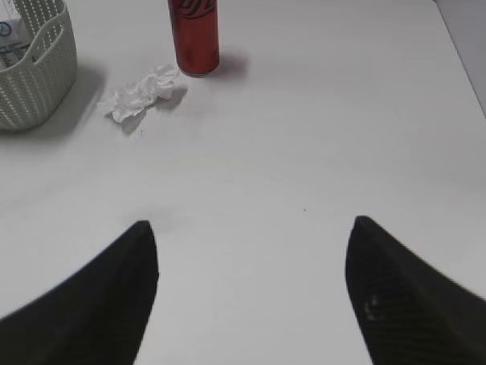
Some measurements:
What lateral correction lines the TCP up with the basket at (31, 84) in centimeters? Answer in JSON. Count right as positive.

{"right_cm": -20.8}

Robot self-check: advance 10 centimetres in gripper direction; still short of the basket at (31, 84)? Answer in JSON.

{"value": true}

